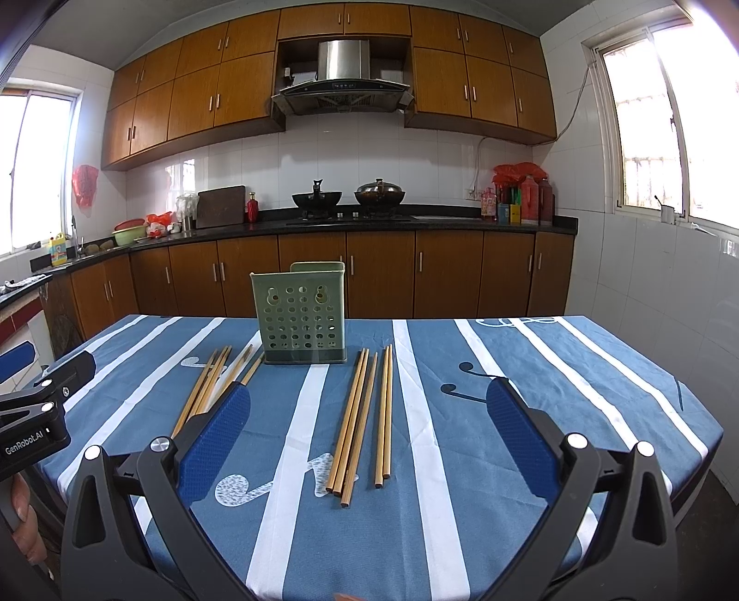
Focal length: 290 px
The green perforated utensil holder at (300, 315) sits 392 mm from the camera.
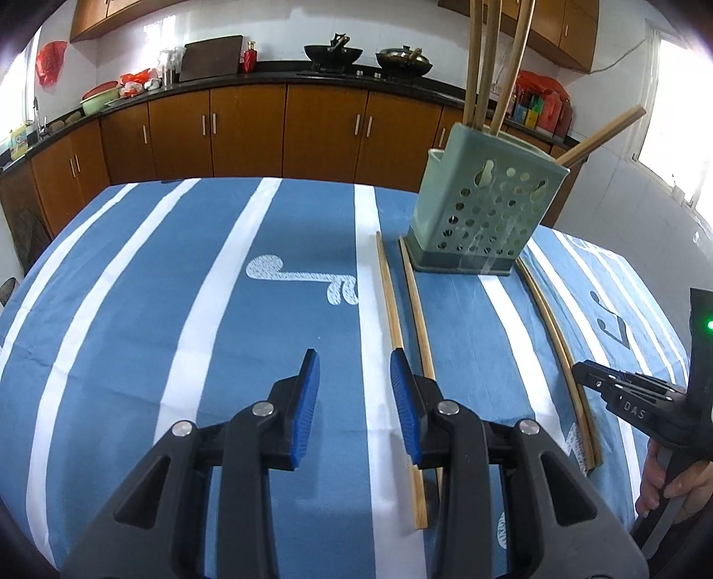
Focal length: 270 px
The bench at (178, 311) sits 180 mm from the camera.
